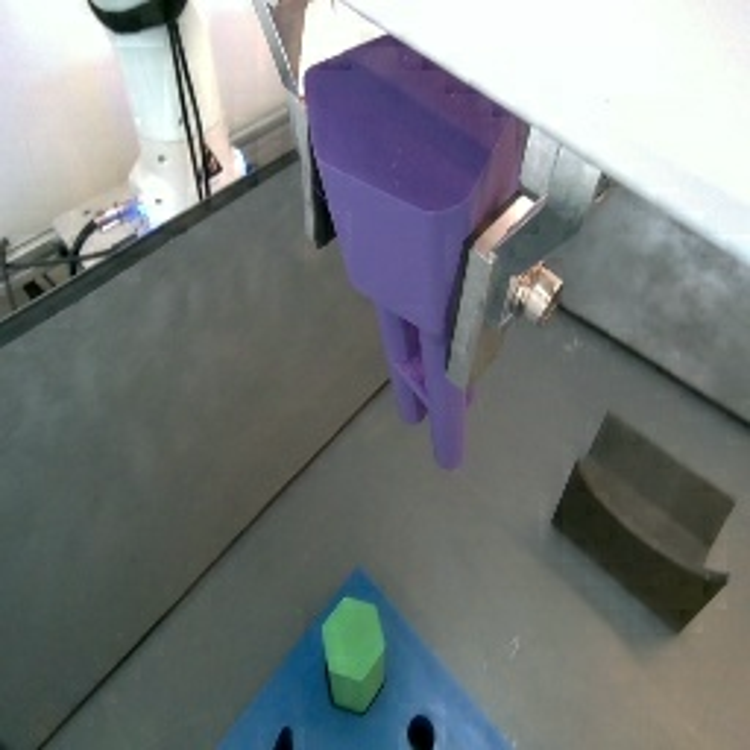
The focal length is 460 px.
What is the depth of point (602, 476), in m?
0.464
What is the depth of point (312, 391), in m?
0.483
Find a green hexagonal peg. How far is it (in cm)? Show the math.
Position in the image: (353, 634)
Edge pixels: (326, 656), (382, 656)
Size in the image = 382 - 326 = 56 px
Actual size: about 3.5 cm
Depth = focal length * actual size / size in the image = 460 * 3.5 / 56 = 28.8 cm
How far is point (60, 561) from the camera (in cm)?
35.7
